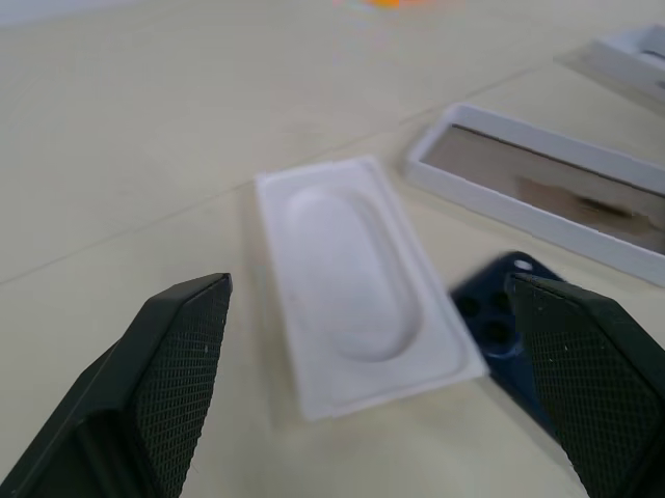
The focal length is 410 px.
Give me the depth of pixel (569, 267). Report lengths in m.
=> About 0.228 m
Give me the depth of pixel (264, 291). Report lengths in m.
=> About 0.208 m
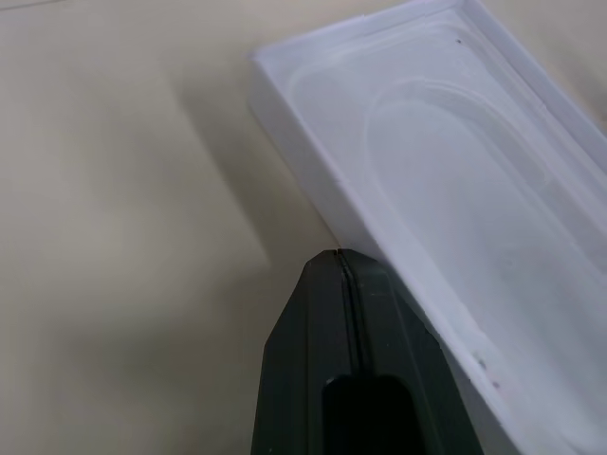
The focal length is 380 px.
Give me the depth of pixel (300, 59). Report lengths in m.
=> About 0.108 m
Give me the depth of pixel (136, 237). Report lengths in m.
=> About 0.088 m
